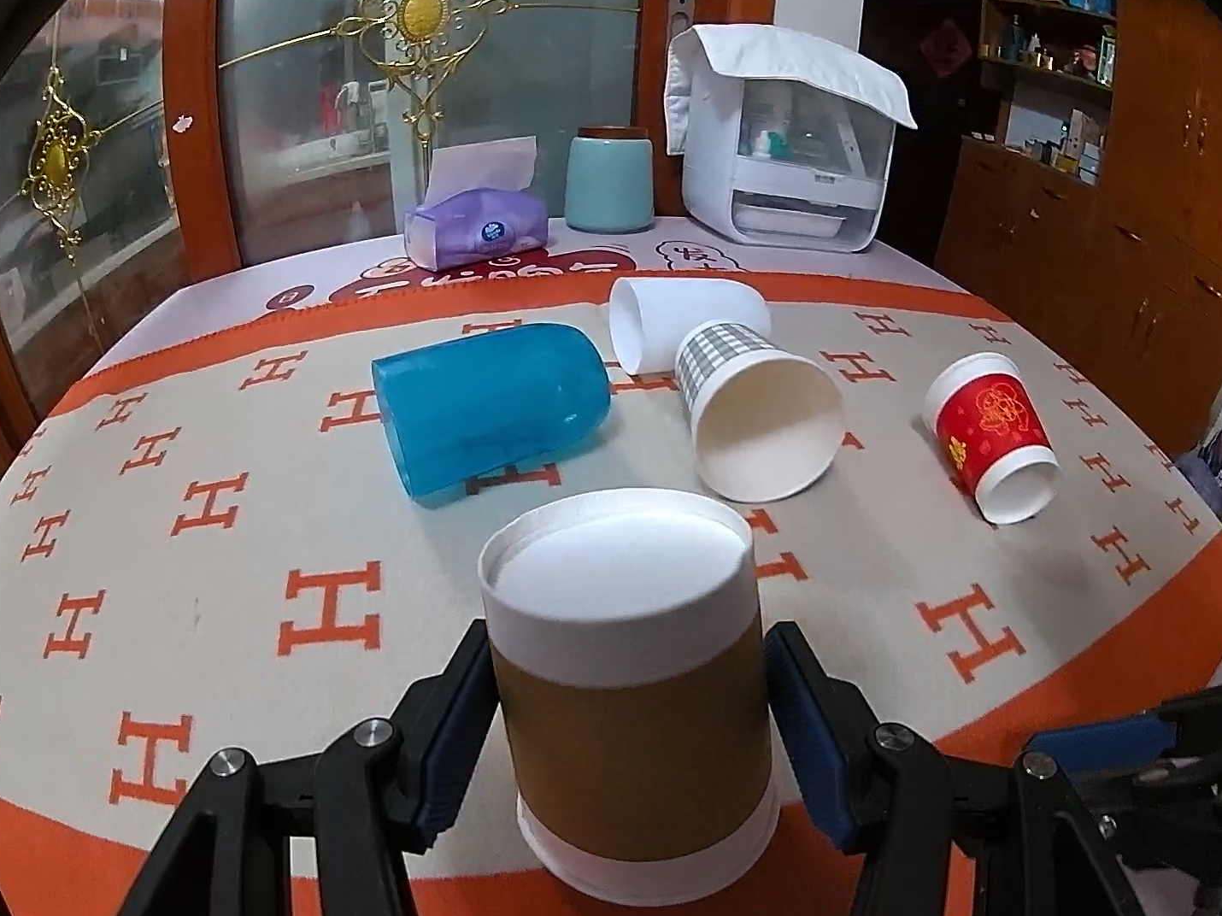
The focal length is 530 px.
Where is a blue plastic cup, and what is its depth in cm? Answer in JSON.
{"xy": [480, 404], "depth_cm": 21.5}
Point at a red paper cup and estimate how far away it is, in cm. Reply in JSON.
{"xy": [978, 408], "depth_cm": 23.4}
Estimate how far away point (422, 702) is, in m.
0.086
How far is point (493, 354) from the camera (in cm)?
22.2
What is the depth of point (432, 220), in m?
0.435
